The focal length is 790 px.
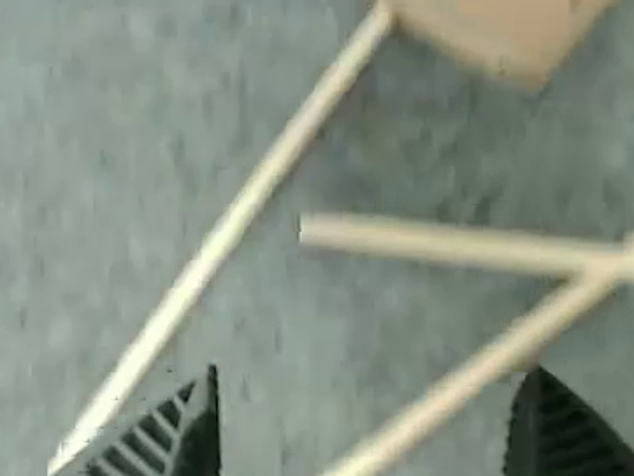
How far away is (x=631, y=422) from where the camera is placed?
18.9cm

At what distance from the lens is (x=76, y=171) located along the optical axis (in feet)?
0.751

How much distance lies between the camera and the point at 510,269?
0.199m

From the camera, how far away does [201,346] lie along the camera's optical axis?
0.699 ft

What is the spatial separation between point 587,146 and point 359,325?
72mm

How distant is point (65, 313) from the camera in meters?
0.223

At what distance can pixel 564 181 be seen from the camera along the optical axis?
20.0 centimetres

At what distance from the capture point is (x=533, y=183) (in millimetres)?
201

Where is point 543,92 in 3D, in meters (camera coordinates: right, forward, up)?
(0.057, 0.204, 0.037)

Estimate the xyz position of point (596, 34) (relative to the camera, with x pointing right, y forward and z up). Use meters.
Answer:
(0.070, 0.204, 0.051)

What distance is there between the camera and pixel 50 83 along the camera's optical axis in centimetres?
23.5

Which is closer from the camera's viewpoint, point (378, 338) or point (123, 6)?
point (378, 338)

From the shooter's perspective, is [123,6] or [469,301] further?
[123,6]

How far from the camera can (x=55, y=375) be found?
22.1 centimetres

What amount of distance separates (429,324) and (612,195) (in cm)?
5.4

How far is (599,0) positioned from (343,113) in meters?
0.069

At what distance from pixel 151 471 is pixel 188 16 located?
0.521ft

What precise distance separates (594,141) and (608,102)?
0.010 metres

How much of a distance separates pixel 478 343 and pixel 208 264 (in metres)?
0.074

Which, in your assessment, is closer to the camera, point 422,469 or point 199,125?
point 422,469

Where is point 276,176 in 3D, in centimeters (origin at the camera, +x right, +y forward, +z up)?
(-1.1, 21.5, 1.7)
